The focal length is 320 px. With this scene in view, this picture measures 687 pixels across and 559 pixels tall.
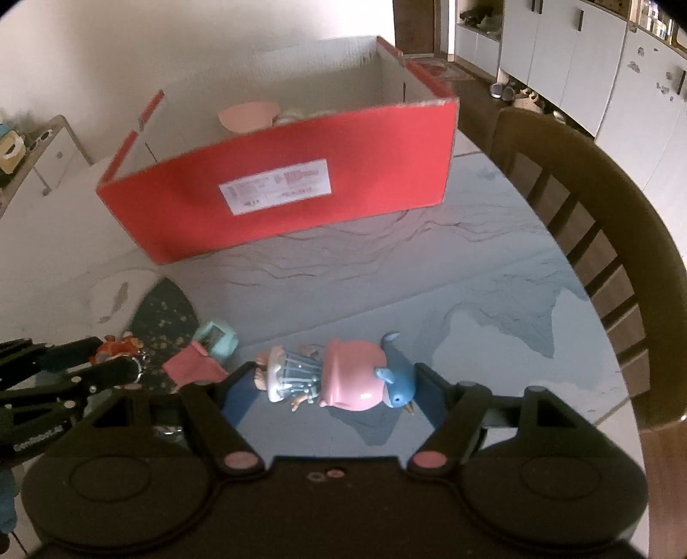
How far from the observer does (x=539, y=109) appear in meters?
1.561

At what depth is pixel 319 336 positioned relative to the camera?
0.223 metres

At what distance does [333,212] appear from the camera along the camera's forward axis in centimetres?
26.2

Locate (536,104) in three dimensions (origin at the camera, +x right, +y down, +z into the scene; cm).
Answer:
(134.6, -126.7, 157.6)

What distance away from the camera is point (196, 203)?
22.1 centimetres

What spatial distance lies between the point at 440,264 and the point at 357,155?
105 millimetres

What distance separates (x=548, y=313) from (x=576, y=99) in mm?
1950

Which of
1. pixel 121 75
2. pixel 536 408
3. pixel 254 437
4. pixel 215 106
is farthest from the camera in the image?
pixel 121 75

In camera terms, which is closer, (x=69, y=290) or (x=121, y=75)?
(x=69, y=290)

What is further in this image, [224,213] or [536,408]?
[224,213]

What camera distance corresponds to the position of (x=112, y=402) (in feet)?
0.233

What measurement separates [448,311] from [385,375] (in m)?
0.121

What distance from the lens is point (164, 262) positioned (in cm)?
27.7

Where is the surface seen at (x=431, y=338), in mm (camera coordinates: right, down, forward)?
(64, 32, 212)

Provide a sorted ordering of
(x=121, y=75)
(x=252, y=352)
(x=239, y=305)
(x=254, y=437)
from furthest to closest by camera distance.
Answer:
1. (x=121, y=75)
2. (x=239, y=305)
3. (x=252, y=352)
4. (x=254, y=437)

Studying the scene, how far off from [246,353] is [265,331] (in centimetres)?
2.2

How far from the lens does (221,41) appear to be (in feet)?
2.550

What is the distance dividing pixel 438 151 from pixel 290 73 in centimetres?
23.0

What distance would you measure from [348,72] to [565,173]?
0.306 meters

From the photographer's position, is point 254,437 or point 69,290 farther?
point 69,290

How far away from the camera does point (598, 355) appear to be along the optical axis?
0.182 metres

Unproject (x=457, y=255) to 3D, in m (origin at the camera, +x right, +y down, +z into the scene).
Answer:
(0.097, -0.029, 0.244)

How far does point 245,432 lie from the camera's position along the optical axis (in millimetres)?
193
